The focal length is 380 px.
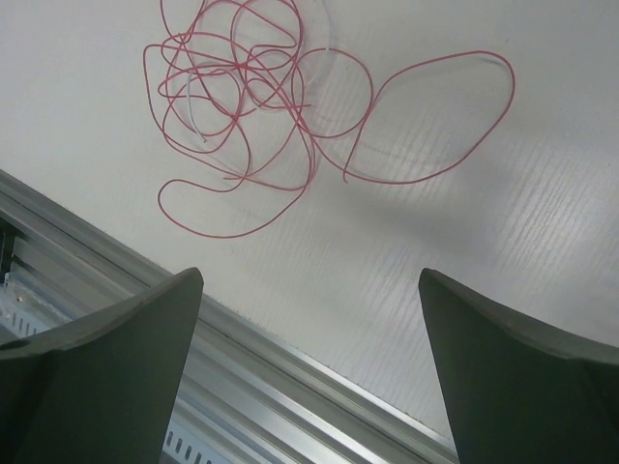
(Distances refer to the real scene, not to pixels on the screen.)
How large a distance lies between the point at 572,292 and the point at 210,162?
0.248 m

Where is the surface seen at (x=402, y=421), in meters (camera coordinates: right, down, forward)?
(0.064, 0.128, 0.259)

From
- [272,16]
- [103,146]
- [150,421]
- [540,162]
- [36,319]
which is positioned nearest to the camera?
[150,421]

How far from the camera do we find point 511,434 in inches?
3.24

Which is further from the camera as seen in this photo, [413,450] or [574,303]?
[413,450]

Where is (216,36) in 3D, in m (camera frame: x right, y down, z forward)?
(-0.067, -0.142, 0.265)

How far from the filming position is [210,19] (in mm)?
265

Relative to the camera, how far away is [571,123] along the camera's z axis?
0.197 metres

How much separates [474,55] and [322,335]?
0.200 m

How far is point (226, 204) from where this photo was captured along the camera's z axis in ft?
0.925

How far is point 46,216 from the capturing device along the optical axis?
36.0 cm

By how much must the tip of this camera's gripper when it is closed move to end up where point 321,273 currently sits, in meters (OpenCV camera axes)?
(0.009, 0.007, 0.113)

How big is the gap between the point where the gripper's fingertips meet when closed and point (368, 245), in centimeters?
10.6

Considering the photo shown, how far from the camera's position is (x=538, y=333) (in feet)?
0.276

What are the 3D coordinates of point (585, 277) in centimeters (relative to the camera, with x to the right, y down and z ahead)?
(15.1, 2.2, 20.5)

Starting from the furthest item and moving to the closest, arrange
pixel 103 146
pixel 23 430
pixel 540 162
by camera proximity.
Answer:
pixel 103 146, pixel 540 162, pixel 23 430

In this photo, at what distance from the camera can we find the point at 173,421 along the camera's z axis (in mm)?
337

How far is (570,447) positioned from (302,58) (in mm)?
240

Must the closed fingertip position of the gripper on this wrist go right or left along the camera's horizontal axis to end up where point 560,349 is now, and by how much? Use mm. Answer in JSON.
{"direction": "right", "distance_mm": 50}

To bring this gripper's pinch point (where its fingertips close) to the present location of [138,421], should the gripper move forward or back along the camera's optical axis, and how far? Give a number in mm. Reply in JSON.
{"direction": "back", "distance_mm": 52}

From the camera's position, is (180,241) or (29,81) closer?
(180,241)

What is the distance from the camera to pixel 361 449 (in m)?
0.273

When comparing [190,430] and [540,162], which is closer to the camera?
[540,162]

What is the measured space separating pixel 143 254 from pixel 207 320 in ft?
0.262

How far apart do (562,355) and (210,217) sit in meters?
0.256

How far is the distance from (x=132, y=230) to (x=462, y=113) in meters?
0.271

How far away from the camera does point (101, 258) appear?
0.342 m
